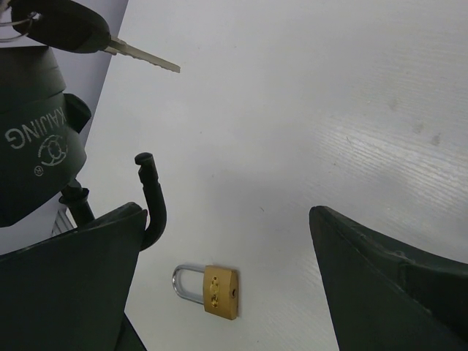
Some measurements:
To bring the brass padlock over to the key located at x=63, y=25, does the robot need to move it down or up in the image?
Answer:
up
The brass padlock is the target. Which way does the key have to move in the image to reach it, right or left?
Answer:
right
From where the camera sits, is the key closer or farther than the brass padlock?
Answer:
closer
